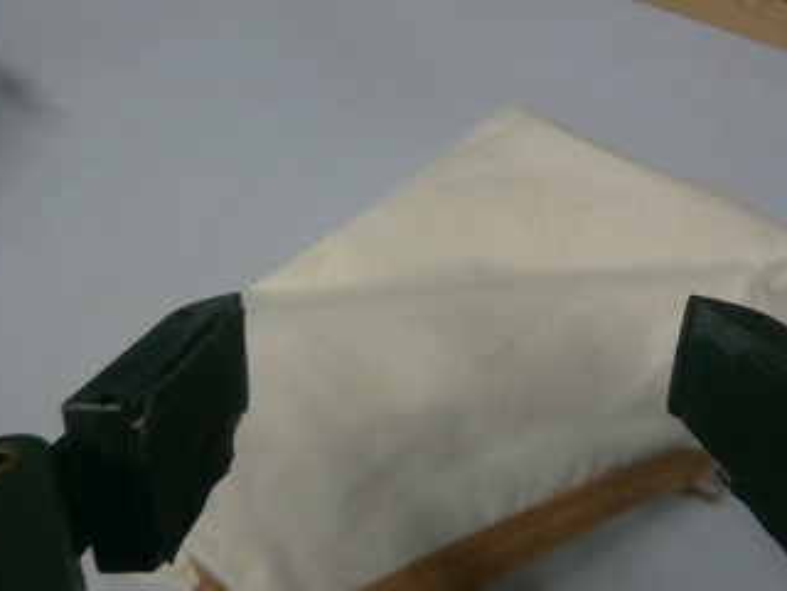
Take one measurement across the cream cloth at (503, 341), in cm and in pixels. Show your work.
True size ~ 23.5 cm
Edges: (198, 558), (713, 192)
Size in the image = sqrt((713 - 198)**2 + (558 - 192)**2) = 632 px
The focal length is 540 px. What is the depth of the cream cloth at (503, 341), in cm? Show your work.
Depth = focal length * true size / size in the image = 540 * 23.5 / 632 = 20.1 cm
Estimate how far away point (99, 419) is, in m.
0.061
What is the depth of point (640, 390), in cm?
17.4
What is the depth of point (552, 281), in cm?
20.3
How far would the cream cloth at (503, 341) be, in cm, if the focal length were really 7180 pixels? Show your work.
Depth = focal length * true size / size in the image = 7180 * 23.5 / 632 = 267.0 cm
